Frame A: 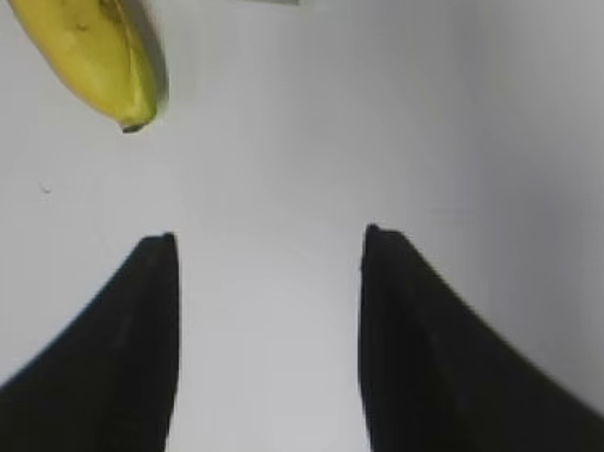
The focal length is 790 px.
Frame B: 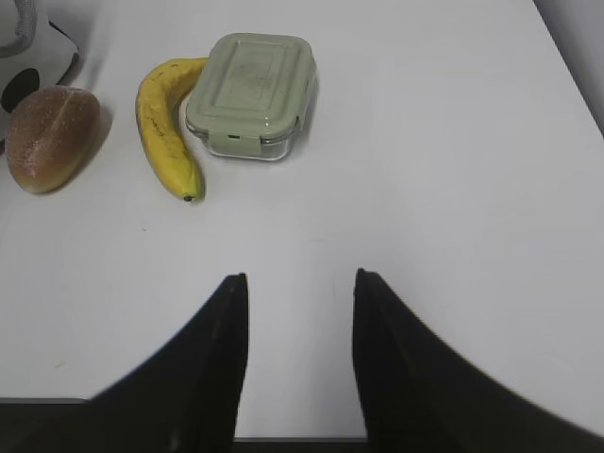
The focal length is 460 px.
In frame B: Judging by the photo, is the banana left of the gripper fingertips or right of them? Left.
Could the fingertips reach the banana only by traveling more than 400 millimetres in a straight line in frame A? No.
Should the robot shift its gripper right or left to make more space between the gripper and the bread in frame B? Right.
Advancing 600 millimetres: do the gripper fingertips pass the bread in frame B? Yes.
